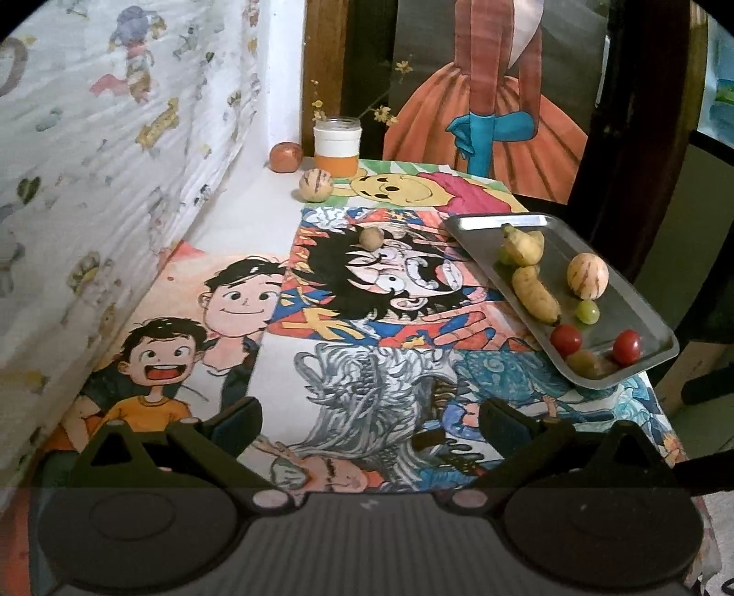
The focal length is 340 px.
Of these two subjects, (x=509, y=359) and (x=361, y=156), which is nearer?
(x=509, y=359)

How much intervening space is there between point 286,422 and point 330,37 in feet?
2.119

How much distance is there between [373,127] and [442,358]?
2.447 ft

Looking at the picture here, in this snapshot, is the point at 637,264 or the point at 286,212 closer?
the point at 286,212

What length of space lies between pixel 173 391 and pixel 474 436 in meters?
0.209

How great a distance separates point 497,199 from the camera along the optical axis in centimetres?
57.3

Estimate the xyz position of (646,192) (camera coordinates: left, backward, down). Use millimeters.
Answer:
(-767, -666, -351)

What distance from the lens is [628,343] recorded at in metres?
0.250

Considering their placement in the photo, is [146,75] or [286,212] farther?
[286,212]

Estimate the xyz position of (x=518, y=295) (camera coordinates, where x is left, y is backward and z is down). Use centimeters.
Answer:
(-14.4, -31.0, -2.2)

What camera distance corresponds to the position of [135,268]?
22.8 centimetres

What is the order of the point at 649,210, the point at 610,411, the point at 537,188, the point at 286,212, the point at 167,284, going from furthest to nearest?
the point at 537,188
the point at 649,210
the point at 286,212
the point at 167,284
the point at 610,411

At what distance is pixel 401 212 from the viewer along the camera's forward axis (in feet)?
1.504

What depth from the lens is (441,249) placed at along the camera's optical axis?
40.3 centimetres

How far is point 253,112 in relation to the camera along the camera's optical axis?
0.429 metres

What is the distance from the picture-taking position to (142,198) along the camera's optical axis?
0.218 m

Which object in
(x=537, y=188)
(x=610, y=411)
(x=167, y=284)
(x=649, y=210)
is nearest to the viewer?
(x=610, y=411)

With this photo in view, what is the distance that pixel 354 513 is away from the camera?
5.6 cm

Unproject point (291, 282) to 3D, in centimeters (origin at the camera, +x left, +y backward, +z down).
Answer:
(7.5, -32.2, -3.5)

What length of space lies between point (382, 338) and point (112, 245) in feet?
0.732

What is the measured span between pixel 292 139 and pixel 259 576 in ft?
2.335

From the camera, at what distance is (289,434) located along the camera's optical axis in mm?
196

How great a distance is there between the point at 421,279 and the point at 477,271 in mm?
73
